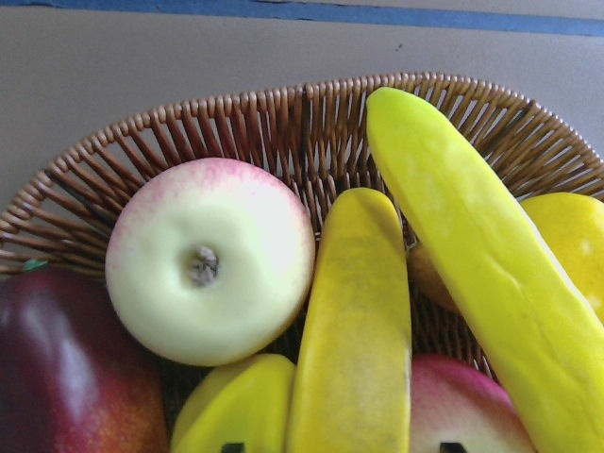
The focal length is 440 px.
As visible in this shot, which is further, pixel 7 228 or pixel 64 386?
pixel 7 228

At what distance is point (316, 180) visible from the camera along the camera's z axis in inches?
8.67

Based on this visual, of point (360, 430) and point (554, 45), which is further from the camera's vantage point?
point (554, 45)

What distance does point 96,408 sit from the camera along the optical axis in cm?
14.9

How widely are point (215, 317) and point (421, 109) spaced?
106mm

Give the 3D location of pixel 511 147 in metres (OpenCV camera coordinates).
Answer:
(0.103, -0.038, 0.216)

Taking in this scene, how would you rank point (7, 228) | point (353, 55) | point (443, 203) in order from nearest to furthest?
point (443, 203)
point (7, 228)
point (353, 55)

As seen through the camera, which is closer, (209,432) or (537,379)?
(537,379)

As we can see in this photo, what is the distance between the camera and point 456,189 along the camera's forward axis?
5.69 inches

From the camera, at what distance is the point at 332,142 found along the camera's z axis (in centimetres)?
20.9

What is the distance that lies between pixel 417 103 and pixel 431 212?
0.045 m

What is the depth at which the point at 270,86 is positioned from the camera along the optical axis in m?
0.227

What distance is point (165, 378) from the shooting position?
0.183 metres

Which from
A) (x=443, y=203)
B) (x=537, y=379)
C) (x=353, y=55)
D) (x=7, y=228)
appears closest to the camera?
(x=537, y=379)

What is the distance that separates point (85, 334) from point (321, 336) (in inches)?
3.27

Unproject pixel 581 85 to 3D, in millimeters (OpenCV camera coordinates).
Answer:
(162, -81, 253)

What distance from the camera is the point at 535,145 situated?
21.2 cm

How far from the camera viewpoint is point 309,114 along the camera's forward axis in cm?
19.4

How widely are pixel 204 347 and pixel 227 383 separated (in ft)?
0.068

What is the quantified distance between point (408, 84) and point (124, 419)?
0.577 ft

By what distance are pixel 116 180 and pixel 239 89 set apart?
0.079 metres

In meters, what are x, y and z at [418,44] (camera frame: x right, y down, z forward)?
(0.063, -0.099, 0.240)

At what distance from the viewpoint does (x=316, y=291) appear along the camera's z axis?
15.6cm
